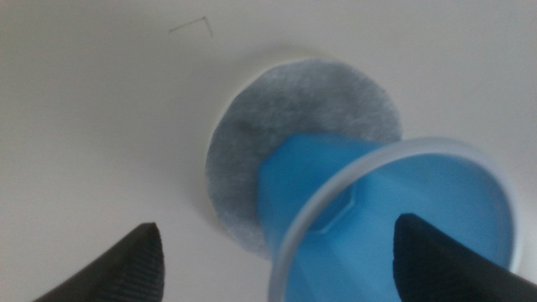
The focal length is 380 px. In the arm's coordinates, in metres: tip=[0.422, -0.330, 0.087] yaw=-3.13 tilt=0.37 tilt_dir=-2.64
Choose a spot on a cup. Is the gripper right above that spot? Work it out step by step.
Cup: at (394, 201)
Going straight down, the gripper lands at: (235, 197)
Gap right in the image ≈ 0.081 m
Gap up in the image ≈ -0.012 m
Image right, in the arm's axes = (cos(yaw), sin(yaw)) = (cos(-3.13), sin(-3.13)) = (-1.000, -0.012)
Image up, in the arm's axes = (-sin(yaw), cos(yaw)) = (0.012, -1.000)
Move = gap right × image right + gap up × image up = 0.081 × (-1.000, -0.012) + (-0.012) × (0.012, -1.000) = (-0.081, 0.011) m
New position = tip + move = (0.422, -0.330) + (-0.081, 0.011) = (0.341, -0.319) m
Length of the move = √((-0.081)² + 0.011²) = 0.082 m
Lined up (within 0.02 m)? 0.082 ≥ 0.02, so no
